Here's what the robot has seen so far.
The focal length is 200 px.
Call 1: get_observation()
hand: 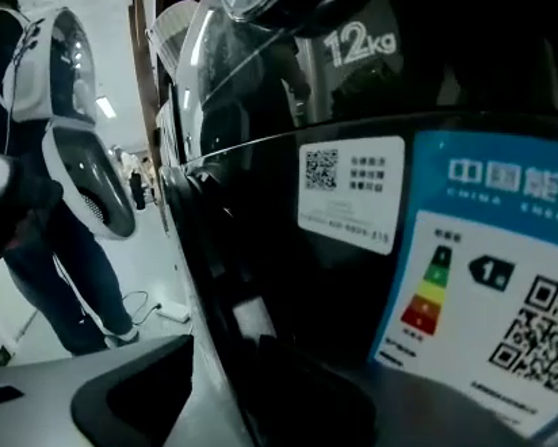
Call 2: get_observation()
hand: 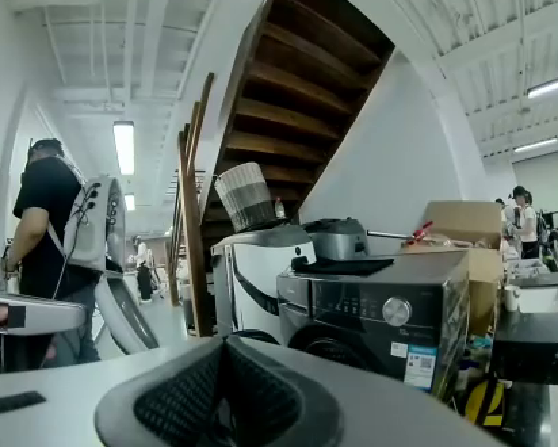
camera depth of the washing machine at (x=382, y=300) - 48 centimetres
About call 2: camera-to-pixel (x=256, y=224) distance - 136 centimetres
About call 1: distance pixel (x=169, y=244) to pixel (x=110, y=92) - 321 centimetres
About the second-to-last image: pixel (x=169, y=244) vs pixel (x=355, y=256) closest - pixel (x=355, y=256)
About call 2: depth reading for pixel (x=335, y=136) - 204 centimetres
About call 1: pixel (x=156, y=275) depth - 132 centimetres
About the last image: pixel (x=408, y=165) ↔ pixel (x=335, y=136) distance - 75 centimetres
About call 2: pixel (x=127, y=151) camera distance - 189 centimetres
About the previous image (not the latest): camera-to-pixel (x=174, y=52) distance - 77 centimetres
